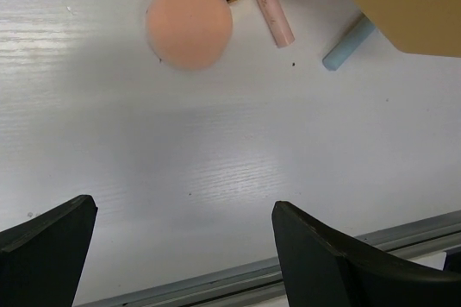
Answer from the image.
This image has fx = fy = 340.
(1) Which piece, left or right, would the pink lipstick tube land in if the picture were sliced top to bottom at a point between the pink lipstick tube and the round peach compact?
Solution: right
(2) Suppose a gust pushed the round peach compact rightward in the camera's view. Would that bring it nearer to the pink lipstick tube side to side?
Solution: yes
